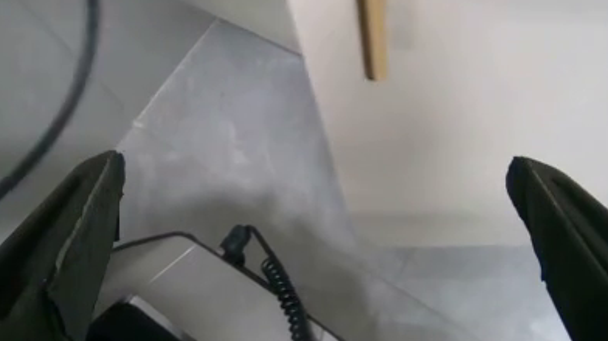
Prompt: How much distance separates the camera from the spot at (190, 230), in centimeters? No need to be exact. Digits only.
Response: 86

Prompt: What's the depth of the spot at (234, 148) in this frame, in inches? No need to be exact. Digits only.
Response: 35

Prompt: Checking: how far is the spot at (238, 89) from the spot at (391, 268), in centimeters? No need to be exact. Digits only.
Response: 42

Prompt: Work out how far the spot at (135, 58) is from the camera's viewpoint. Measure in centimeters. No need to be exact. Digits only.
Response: 87

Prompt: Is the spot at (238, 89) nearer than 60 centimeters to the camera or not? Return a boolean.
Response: false

